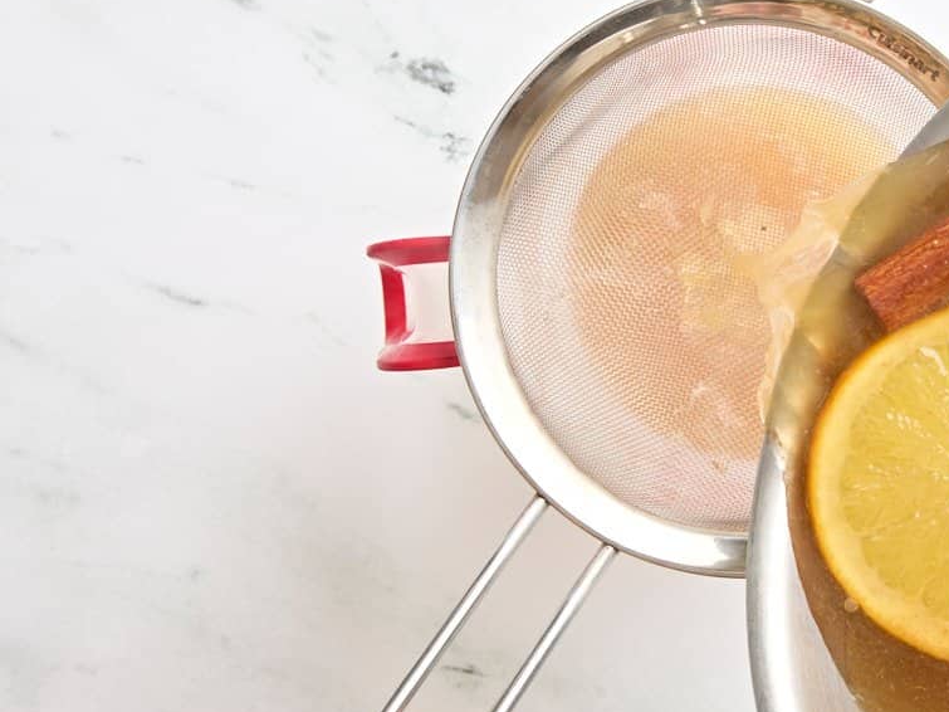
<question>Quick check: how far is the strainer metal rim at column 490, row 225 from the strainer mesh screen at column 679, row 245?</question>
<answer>4.2 centimetres</answer>
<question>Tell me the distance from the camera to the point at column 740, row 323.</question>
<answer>44.3 centimetres</answer>
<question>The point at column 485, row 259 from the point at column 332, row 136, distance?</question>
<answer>6.0 centimetres</answer>
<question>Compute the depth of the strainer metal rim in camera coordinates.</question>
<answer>43.9 centimetres</answer>
